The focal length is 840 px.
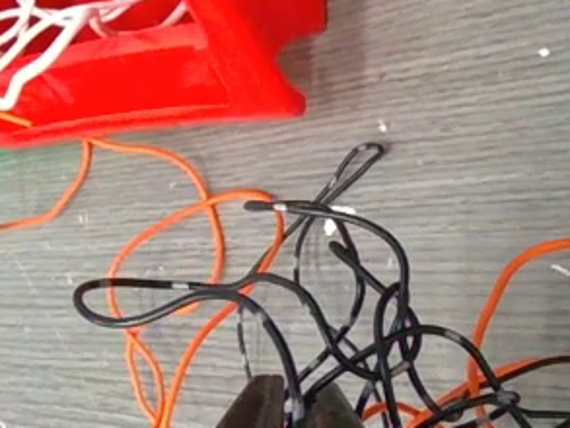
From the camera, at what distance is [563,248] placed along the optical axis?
0.189 m

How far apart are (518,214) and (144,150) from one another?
0.413 feet

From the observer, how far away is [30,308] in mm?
314

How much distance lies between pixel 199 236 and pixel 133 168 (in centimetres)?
3.6

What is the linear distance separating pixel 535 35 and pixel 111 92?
107 millimetres

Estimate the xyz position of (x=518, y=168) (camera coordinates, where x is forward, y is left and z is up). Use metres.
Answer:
(0.196, -0.054, 0.010)

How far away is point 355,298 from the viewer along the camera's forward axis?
22.4cm

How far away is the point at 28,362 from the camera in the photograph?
0.315 m

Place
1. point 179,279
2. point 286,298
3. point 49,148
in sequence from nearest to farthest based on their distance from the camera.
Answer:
point 286,298, point 179,279, point 49,148

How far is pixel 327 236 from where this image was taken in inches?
9.05

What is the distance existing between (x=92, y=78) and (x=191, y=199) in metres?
0.053

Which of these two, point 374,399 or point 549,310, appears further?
point 374,399

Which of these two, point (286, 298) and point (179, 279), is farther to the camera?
point (179, 279)

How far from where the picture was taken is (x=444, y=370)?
207 millimetres

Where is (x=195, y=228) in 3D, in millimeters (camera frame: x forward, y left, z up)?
(260, 27, -5)

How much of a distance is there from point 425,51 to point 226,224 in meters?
0.079

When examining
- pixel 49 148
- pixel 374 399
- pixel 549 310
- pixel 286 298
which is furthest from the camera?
pixel 49 148

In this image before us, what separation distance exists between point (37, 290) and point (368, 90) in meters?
0.155

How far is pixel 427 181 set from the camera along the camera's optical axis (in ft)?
0.693

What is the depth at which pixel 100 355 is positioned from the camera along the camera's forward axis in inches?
11.37

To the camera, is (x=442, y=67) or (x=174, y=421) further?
(x=174, y=421)

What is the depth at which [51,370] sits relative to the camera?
306mm

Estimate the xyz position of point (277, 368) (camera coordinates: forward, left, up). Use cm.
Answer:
(24.2, 0.2, -4.5)
